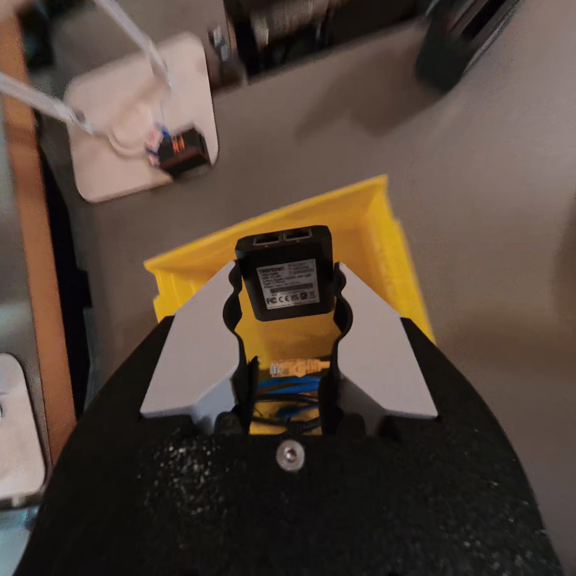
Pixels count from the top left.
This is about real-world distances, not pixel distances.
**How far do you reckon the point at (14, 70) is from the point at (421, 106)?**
about 500 mm

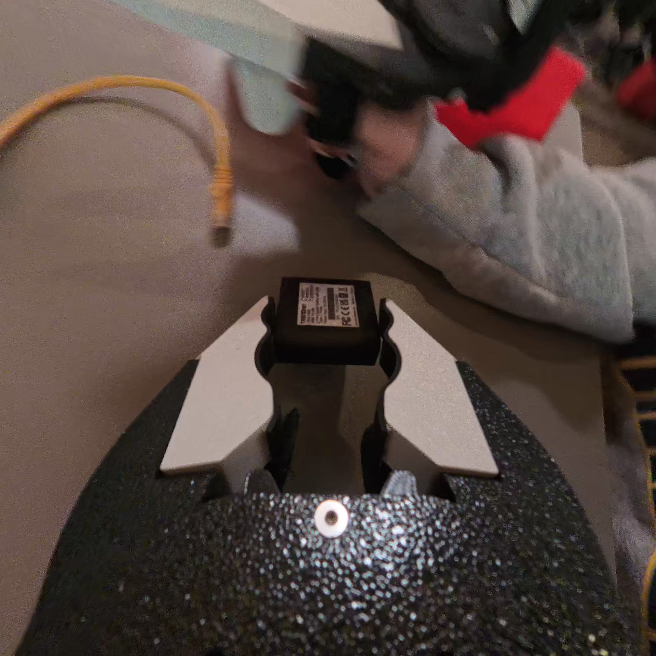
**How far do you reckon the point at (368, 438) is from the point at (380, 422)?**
about 91 mm

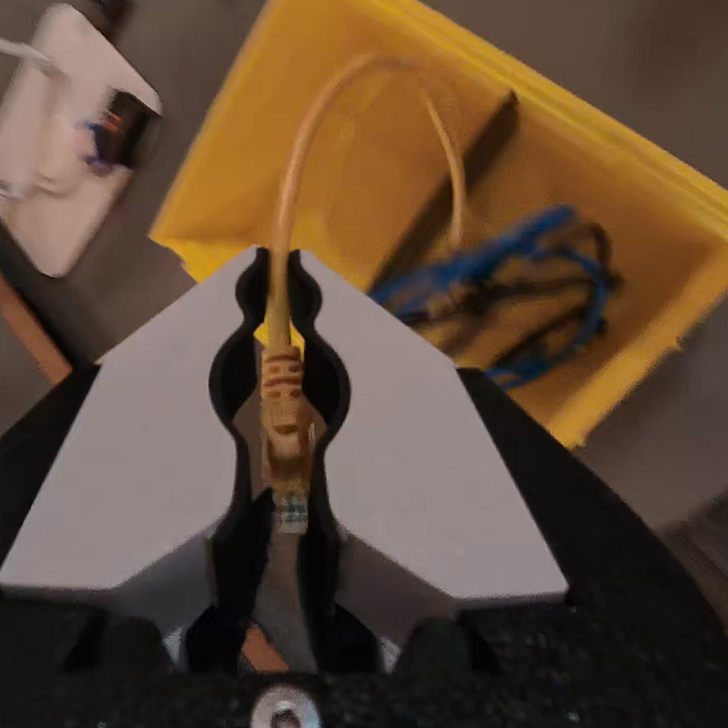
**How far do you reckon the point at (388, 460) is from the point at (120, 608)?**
about 37 mm

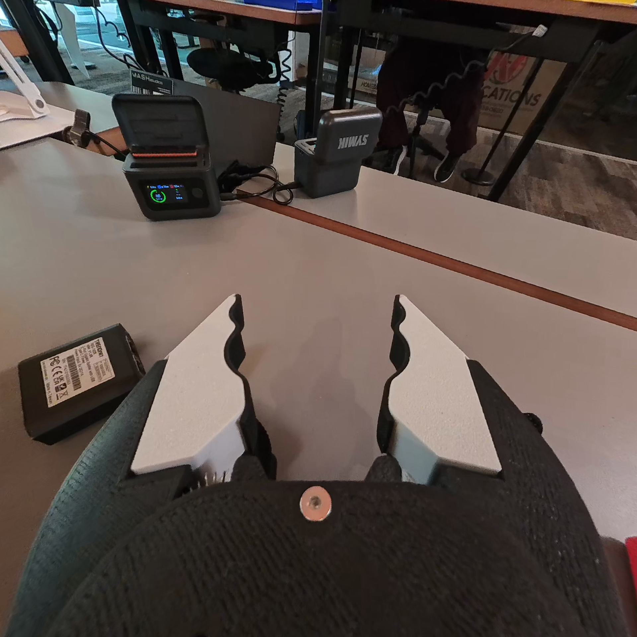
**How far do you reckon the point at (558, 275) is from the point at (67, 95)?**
about 798 mm

